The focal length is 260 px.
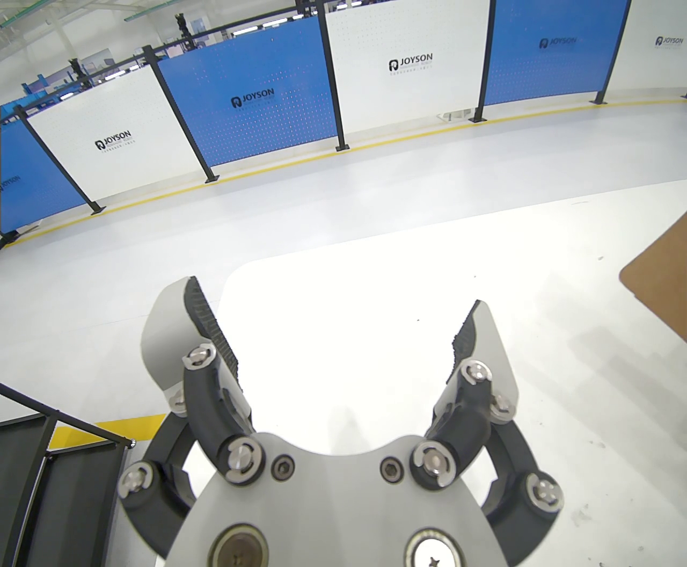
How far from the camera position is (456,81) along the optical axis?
2.29m

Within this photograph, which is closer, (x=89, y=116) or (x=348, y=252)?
(x=348, y=252)

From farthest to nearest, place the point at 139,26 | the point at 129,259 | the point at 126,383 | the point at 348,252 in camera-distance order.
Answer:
1. the point at 139,26
2. the point at 129,259
3. the point at 126,383
4. the point at 348,252

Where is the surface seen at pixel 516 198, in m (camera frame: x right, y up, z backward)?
(1.166, 0.586, -1.598)

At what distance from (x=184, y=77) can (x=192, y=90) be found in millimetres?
104

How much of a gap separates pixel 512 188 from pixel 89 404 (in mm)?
2745

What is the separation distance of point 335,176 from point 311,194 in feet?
1.05

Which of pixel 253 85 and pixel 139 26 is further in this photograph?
pixel 139 26

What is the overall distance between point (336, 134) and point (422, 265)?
261.4cm

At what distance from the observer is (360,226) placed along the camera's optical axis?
1.69 meters

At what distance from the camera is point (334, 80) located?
86.42 inches

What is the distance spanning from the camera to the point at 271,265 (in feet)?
1.49

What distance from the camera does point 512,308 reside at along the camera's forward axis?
1.025 ft

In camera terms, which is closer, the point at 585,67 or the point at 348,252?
the point at 348,252

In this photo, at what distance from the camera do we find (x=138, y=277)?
177.6cm

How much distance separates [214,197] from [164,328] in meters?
2.74

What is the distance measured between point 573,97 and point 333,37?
259.8 cm

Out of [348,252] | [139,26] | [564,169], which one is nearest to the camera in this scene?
[348,252]

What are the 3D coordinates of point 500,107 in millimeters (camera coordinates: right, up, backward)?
(1767, 1955, -2599)

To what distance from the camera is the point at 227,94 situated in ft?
7.08

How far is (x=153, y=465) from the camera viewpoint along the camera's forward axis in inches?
2.77

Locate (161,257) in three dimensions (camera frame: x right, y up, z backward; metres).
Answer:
(-1.306, 0.247, -1.890)

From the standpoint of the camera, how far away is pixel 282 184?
234.0cm
